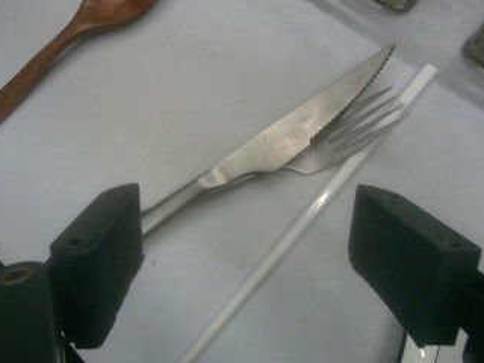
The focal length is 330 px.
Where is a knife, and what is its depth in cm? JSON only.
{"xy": [282, 139], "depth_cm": 17.1}
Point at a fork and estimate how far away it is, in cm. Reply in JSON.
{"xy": [342, 139], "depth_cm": 18.2}
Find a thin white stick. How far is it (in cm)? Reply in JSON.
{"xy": [291, 236], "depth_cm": 17.2}
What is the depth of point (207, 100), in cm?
19.6
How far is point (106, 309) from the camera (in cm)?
7.2
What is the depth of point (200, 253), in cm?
17.3
